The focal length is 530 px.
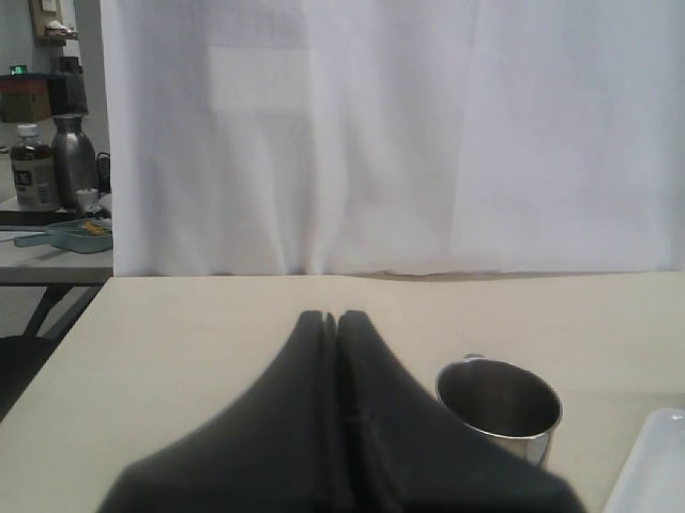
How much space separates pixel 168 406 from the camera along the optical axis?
464 millimetres

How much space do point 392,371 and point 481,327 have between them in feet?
1.760

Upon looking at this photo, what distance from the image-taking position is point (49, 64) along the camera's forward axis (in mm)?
3472

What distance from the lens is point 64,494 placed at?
0.375m

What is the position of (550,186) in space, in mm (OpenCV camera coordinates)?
(271, -59, 684)

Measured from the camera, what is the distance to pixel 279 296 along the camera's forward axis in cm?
65.7

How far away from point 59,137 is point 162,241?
0.463m

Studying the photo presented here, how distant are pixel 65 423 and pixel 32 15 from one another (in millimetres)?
3737

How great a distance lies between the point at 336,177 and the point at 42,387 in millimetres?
383

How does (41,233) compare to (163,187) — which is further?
(41,233)

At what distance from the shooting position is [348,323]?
0.108 meters

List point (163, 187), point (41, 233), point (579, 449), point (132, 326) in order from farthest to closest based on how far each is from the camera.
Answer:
point (41, 233) → point (163, 187) → point (132, 326) → point (579, 449)

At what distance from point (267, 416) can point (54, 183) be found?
41.70 inches

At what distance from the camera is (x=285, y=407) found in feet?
0.246

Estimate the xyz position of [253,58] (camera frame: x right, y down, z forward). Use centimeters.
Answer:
(-10.1, -20.2, 61.2)

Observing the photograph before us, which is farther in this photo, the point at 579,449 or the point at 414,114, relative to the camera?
the point at 414,114

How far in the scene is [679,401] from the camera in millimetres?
483

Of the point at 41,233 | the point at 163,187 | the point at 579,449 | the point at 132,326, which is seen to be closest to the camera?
the point at 579,449

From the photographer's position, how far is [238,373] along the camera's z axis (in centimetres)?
50.8

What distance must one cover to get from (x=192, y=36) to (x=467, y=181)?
371 mm

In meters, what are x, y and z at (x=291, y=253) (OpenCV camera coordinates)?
(-0.066, 0.029, 0.703)

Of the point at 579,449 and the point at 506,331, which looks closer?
the point at 579,449

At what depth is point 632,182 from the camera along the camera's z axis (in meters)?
0.694
